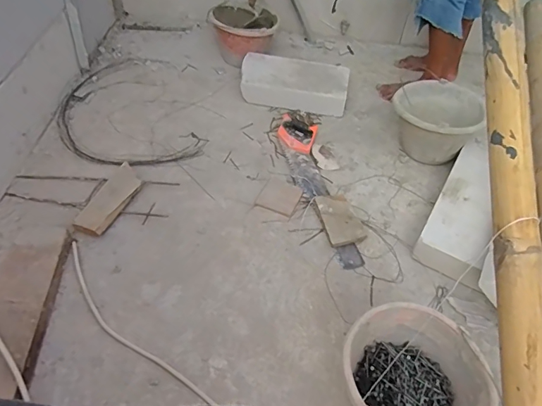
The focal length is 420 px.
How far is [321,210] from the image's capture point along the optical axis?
104.4cm

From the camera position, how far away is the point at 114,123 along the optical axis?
124.0cm

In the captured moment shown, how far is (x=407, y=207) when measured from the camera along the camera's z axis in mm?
1081

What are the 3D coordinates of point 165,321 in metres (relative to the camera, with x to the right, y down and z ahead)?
(-0.211, 0.238, 0.857)

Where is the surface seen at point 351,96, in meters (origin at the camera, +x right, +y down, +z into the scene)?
(0.269, -0.355, 1.383)

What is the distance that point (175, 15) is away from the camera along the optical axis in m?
1.63

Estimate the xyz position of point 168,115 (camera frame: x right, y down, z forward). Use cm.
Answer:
(-30.7, -26.5, 128.3)

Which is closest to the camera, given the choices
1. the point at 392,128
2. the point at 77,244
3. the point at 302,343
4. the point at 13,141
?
the point at 302,343

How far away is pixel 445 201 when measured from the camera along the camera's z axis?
3.320 ft

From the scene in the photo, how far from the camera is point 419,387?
2.368 feet

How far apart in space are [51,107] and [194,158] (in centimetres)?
42.6

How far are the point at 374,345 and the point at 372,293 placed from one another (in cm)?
17.0

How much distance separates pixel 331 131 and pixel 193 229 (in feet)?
1.74

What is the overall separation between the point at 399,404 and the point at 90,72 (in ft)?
4.25

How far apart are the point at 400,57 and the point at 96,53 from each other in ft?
3.55

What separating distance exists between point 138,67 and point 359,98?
28.91 inches

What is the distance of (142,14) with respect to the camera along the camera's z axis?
1.62m

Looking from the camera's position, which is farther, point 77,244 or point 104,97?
point 104,97

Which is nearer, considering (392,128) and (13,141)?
(13,141)

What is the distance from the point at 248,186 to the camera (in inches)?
43.93

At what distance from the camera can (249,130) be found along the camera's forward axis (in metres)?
1.26

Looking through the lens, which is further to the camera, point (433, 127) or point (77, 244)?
point (433, 127)

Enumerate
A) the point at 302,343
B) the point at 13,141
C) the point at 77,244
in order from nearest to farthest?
the point at 302,343
the point at 77,244
the point at 13,141
